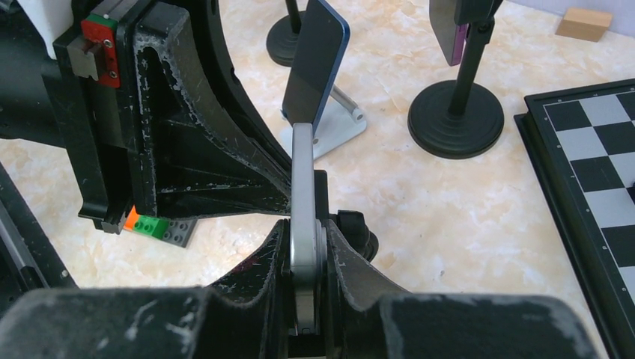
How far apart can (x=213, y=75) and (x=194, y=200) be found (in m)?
0.063

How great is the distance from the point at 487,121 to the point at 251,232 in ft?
1.031

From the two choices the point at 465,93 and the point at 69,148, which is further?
the point at 465,93

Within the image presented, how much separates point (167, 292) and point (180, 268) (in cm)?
40.8

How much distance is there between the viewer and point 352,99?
1.503 feet

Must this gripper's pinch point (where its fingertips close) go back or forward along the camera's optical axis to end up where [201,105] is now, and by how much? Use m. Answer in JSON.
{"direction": "back", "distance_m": 0.032}

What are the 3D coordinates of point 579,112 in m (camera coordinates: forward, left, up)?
(0.344, -0.281, 0.074)

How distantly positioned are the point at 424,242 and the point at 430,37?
1.024ft

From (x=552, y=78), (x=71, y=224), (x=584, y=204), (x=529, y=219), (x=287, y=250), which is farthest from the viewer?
(x=71, y=224)

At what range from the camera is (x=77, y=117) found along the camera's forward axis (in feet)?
0.335

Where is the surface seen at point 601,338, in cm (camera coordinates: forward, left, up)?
(28.7, -25.4, -14.0)

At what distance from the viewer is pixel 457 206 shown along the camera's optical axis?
0.364 meters

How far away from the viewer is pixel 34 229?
47.6 cm

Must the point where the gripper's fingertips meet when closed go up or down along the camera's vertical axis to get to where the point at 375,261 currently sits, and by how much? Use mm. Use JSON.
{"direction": "down", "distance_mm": 67}

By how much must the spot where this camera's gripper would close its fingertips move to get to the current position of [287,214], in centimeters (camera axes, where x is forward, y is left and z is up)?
(3.5, 1.3, 0.2)

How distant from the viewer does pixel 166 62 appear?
0.314ft

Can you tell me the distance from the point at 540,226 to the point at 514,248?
3.8 cm

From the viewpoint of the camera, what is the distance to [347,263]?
0.091m

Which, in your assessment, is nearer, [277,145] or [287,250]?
[287,250]

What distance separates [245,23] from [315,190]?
51.4 cm

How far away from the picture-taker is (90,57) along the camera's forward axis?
0.087m

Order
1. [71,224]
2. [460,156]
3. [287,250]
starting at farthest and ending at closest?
[71,224], [460,156], [287,250]

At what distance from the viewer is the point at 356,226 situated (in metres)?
0.161

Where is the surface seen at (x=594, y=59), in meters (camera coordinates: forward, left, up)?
(0.410, -0.355, 0.157)

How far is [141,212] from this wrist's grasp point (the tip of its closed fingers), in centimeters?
8.0

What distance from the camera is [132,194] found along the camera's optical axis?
147mm
